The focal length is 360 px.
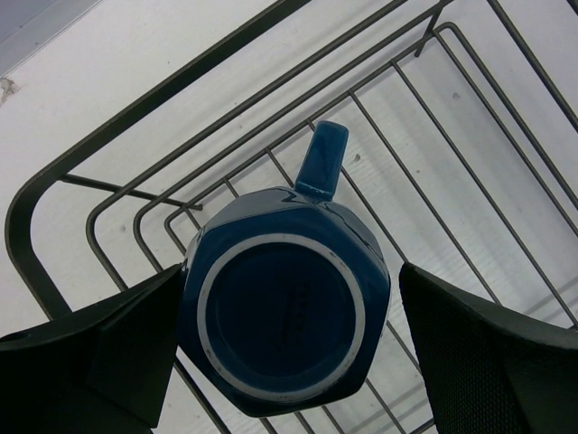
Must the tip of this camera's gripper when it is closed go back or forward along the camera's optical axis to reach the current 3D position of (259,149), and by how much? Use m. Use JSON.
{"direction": "forward", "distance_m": 0.087}

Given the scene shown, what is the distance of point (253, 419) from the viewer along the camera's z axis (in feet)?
0.79

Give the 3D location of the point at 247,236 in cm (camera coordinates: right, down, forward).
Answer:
(-1.3, 0.4, 9.9)

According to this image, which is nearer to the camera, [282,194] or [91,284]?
[282,194]

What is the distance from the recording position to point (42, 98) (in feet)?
0.79

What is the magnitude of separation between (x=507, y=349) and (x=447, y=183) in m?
0.18

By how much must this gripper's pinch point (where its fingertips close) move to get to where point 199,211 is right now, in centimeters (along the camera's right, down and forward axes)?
(-6.4, -2.6, 8.8)

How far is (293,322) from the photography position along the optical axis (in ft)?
0.33

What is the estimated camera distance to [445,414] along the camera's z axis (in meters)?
0.11

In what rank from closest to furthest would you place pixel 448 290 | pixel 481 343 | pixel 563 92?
pixel 481 343 < pixel 448 290 < pixel 563 92

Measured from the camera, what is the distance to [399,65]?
0.23m

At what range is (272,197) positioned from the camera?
118 millimetres

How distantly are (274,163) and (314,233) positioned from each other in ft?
0.41

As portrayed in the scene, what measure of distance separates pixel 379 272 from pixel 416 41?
0.20 m

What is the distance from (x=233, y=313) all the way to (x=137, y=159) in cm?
17.9

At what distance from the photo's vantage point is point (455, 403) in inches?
3.93

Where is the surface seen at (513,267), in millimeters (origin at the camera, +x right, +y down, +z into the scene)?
(144, 29, 233)

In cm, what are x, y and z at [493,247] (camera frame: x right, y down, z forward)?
(13.1, 1.6, 23.3)

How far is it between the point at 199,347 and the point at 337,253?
47 millimetres

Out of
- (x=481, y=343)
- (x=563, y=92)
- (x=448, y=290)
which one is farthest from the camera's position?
(x=563, y=92)

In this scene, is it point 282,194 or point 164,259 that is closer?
point 282,194

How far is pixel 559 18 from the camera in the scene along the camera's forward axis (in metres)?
0.23

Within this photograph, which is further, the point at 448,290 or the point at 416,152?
the point at 416,152

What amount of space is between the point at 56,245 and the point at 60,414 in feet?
0.68

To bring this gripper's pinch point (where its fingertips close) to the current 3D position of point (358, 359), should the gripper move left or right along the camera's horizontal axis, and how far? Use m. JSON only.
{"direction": "right", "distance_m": 0.019}

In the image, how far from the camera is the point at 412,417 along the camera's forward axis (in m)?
0.23

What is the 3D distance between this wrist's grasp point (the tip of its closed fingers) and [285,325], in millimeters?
50
